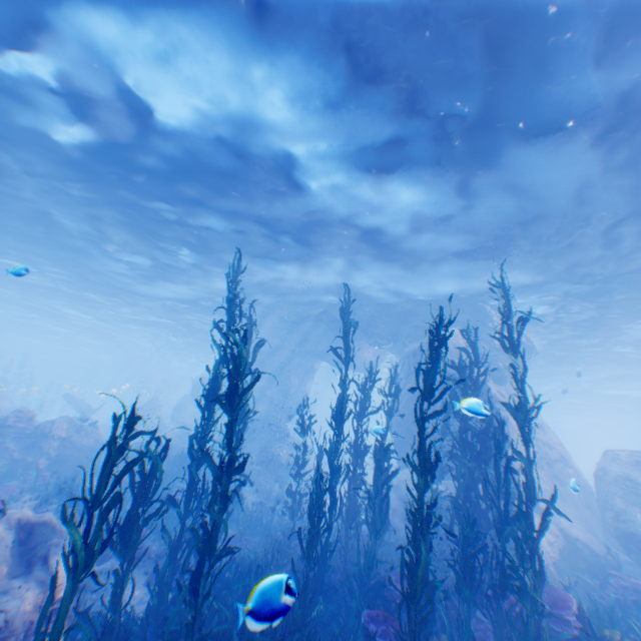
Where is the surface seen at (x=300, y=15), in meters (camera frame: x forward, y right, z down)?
(6.95, -0.42, -6.61)

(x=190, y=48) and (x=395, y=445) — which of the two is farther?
(x=395, y=445)

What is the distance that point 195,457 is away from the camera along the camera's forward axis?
709 centimetres

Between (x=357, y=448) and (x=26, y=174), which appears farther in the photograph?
(x=26, y=174)

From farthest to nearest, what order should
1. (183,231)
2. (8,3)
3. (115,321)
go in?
(115,321)
(183,231)
(8,3)

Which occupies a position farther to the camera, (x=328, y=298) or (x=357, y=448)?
(x=328, y=298)

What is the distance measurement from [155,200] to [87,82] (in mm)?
5061

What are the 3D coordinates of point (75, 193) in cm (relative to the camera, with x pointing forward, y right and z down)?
(1423, -1087, -562)

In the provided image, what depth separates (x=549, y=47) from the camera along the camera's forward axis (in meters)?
6.88

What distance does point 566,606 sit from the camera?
20.5 feet

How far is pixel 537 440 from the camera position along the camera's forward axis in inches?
640

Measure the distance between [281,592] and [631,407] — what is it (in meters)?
56.6

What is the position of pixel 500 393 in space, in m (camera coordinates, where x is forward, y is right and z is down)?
(15.99, 8.97, 3.62)

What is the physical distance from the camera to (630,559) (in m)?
12.0

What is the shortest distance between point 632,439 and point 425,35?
106636 millimetres

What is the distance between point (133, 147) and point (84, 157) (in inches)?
96.2

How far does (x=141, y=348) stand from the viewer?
5041cm

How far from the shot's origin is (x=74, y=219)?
16344 mm

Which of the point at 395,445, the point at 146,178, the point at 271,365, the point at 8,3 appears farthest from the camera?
the point at 271,365

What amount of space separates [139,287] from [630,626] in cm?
2867

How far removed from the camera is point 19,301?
33656mm

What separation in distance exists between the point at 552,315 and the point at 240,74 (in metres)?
20.3

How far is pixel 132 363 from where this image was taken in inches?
2207
